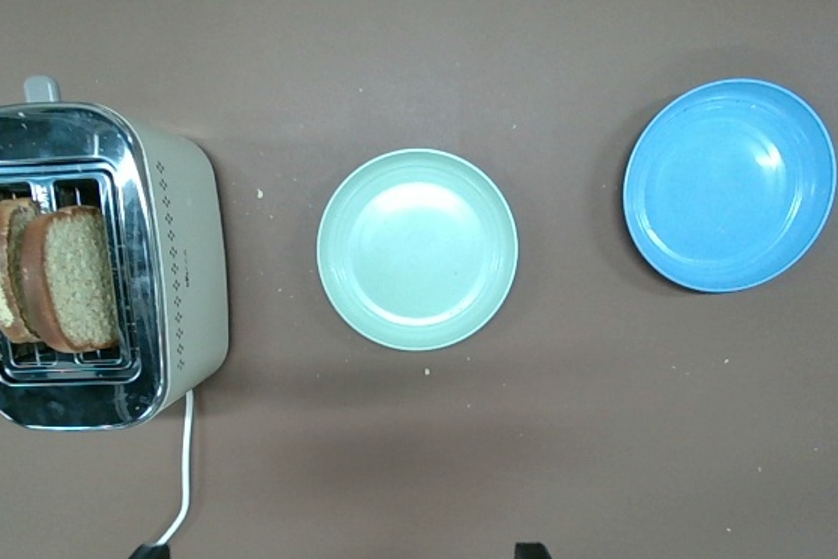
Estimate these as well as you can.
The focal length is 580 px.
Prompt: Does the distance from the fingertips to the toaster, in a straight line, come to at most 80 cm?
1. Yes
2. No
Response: 1. Yes

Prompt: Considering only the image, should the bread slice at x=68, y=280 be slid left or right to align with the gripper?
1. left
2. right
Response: 2. right

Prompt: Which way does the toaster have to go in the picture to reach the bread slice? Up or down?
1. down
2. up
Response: 1. down

